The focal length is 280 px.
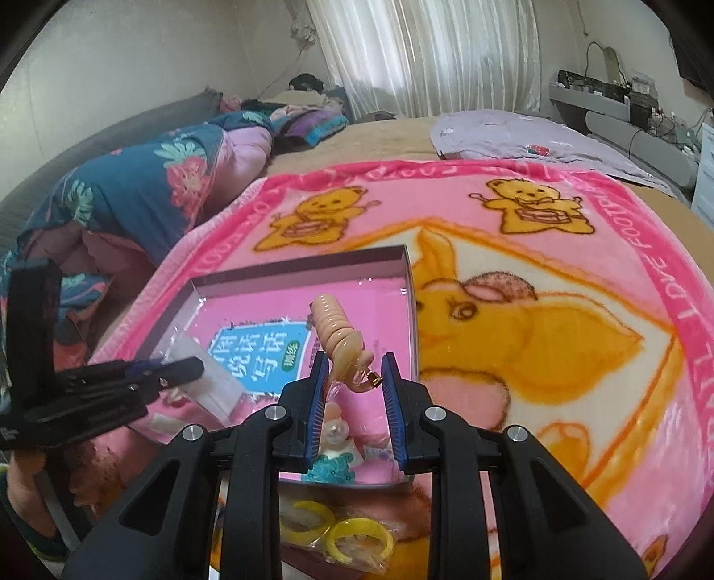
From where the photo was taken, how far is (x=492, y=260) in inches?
11.31

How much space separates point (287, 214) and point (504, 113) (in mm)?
1423

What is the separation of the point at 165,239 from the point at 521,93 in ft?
9.37

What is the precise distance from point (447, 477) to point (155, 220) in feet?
1.91

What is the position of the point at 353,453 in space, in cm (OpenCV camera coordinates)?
(-0.1, 11.0, 16.5)

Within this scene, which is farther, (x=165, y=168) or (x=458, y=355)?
(x=165, y=168)

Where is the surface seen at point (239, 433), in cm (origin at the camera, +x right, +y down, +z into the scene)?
(-3.2, 3.9, 6.3)

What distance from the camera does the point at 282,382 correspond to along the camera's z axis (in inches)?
8.80

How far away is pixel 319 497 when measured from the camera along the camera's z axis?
146 mm

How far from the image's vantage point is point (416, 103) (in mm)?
2008

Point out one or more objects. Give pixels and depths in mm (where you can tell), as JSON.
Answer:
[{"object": "teal ornament", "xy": [330, 473], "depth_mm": 157}, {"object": "tray", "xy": [304, 268], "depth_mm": 313}, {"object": "bag", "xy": [321, 522], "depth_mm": 117}, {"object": "folded floral quilt", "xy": [134, 196], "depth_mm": 373}, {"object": "peach spiral hair tie", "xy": [335, 330]}, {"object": "lilac cloth", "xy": [536, 138]}]

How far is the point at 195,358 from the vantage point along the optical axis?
17.7 cm

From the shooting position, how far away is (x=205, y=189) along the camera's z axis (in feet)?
1.65

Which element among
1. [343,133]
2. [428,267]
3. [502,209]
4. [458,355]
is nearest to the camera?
[458,355]

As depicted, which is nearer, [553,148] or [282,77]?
[553,148]

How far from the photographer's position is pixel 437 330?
9.32 inches

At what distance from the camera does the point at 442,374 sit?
0.20 meters

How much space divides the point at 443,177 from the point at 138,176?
610 mm
